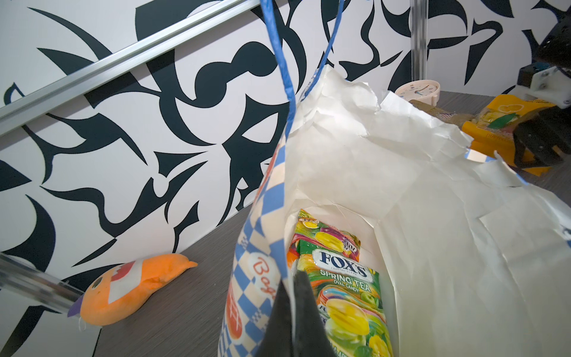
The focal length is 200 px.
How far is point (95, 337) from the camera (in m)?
0.491
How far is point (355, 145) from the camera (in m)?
0.238
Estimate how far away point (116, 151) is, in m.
0.428
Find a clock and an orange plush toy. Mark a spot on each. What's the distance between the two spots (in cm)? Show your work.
Clock: pixel (423, 91), depth ≈ 61.5 cm
Orange plush toy: pixel (119, 291), depth ≈ 40.3 cm
Offset in the image plane ≈ 88.2 cm
Depth offset = 61.5 - 40.3 = 21.2 cm
Straight-line distance = √(offset in the image plane² + depth offset²) = √(88.2² + 21.2²) = 90.7 cm
